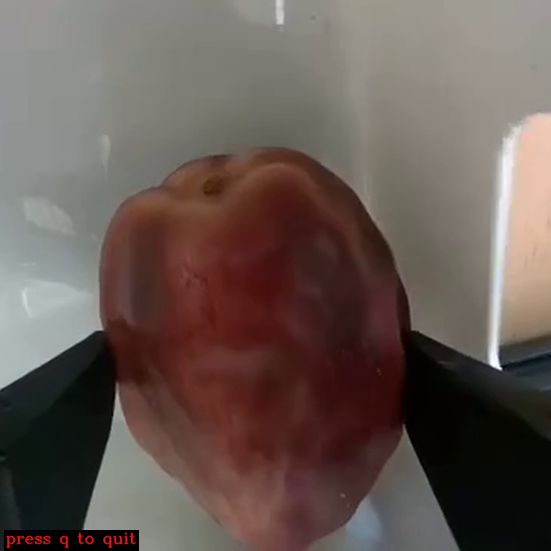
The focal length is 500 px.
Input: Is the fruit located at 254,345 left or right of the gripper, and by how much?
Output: Seen from the wrist camera, the fruit located at 254,345 is offset from the fingertips by 0.5cm left.
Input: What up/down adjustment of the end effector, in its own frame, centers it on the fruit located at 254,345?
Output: Aligning the fingers with the fruit located at 254,345, as seen in the wrist camera, takes a vertical move of 1.7cm up.
